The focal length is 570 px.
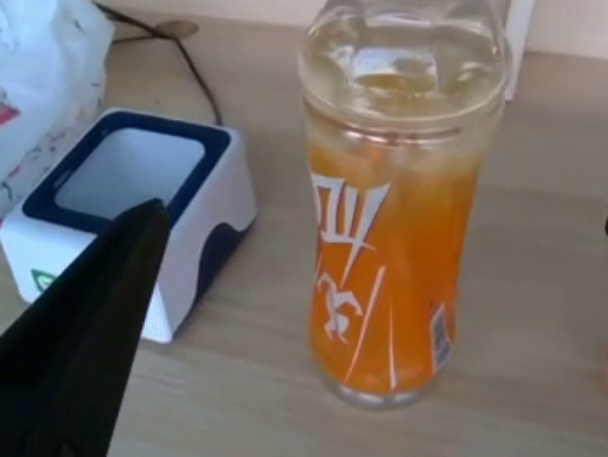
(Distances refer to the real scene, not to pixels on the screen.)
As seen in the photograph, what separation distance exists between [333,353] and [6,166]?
0.851 ft

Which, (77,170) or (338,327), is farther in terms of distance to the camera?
(77,170)

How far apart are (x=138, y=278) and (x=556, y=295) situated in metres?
0.283

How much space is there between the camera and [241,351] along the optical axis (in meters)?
0.311

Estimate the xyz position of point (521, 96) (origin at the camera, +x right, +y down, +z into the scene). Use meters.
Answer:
(0.188, -0.113, 0.487)

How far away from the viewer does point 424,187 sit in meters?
0.178

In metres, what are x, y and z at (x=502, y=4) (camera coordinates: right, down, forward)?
(0.172, -0.193, 0.489)

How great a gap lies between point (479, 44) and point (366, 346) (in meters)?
0.130

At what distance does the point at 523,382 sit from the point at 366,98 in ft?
0.636

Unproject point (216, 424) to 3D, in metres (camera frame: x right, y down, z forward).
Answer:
(-0.042, 0.096, 0.281)

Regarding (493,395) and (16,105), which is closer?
(493,395)

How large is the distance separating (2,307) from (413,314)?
245mm

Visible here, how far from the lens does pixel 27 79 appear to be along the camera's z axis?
0.491m

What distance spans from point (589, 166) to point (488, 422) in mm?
232

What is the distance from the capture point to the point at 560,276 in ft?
1.102

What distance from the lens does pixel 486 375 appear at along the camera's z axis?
290mm

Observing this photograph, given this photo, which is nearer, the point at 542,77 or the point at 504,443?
the point at 504,443

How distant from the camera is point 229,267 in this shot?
0.354 m

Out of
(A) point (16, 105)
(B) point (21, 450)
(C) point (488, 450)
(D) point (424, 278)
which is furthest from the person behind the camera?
(A) point (16, 105)

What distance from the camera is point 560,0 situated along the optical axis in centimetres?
52.1

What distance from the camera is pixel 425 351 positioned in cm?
24.3

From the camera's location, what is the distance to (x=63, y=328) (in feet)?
0.283

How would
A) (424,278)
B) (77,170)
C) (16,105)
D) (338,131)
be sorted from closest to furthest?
1. (338,131)
2. (424,278)
3. (77,170)
4. (16,105)
